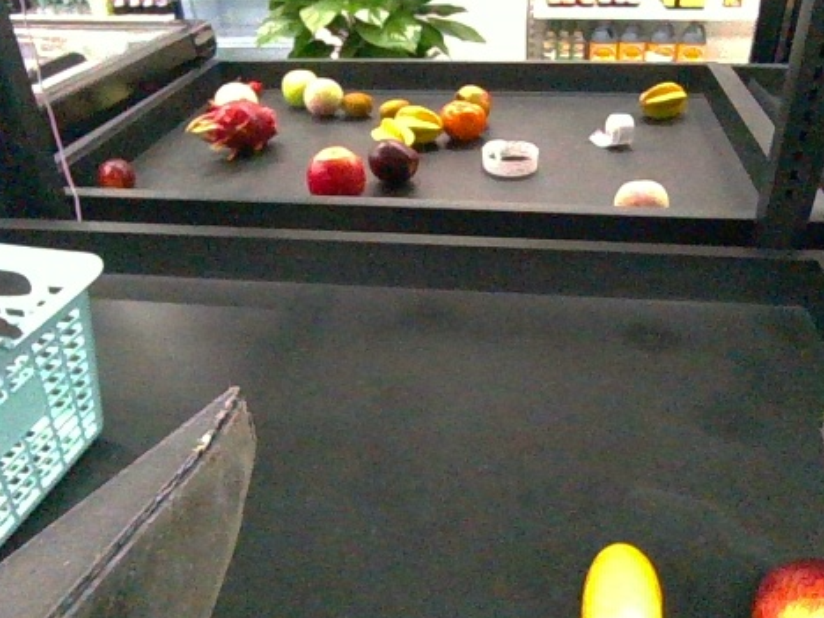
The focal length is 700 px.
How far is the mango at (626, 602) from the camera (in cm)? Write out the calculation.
Real size ≈ 5.6 cm
Edges: (581, 602), (662, 602)
Size in the image = 662 - 581 = 81 px
Distance = focal length · real size / size in the image = 700 · 5.6 / 81 = 48.4 cm
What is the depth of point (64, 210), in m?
0.996
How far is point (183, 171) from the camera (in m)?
1.229
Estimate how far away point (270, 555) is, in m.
0.580
